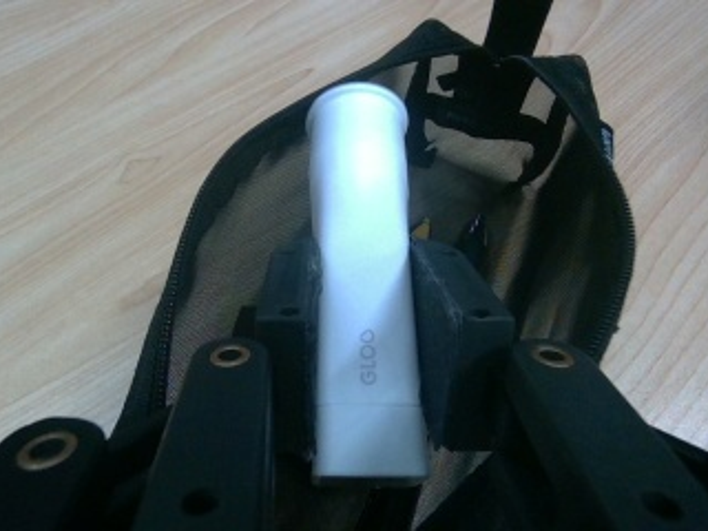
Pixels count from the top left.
[request] What's the depth of the white glue stick located at (359, 242) in this frame? Roughly is fine.
[reply] 4 inches
[request] Report the depth value at the surface at (467, 288). Roughly is fine.
[reply] 3 inches
[request] In three-dimensional space, how far apart are the white glue stick located at (359, 242) and the surface at (638, 273)? Roughly is fine.
[reply] 6 inches
[request] Who's farther from the camera here, the surface at (412, 78) or the surface at (518, 195)?
[reply] the surface at (518, 195)
[request] What depth does the camera see the surface at (310, 111) at? Roughly is fine.
[reply] 5 inches
[request] Is it the case that the surface at (335, 102) is closer to the camera than the surface at (649, 273)? Reply YES or NO.
[reply] YES
[request] How far does the surface at (638, 273) lie from the point of view of this shot? Roughly is fine.
[reply] 8 inches
